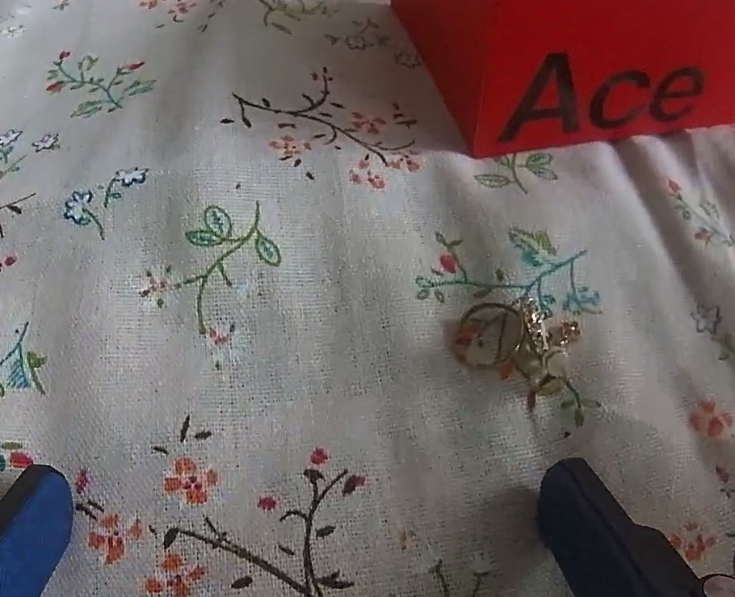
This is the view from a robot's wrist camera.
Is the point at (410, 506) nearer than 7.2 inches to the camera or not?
Yes
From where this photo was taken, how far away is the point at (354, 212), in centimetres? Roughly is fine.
The point at (354, 212) appears at a camera distance of 15 centimetres.
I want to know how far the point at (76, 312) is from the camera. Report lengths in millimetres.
The point at (76, 312) appears at a camera distance of 124 millimetres.
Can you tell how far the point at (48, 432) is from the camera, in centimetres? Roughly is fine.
Along the camera's viewing axis, the point at (48, 432) is 11 centimetres out.
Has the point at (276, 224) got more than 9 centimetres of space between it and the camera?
Yes
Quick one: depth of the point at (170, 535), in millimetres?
Measured from the camera, the point at (170, 535) is 100 millimetres away.
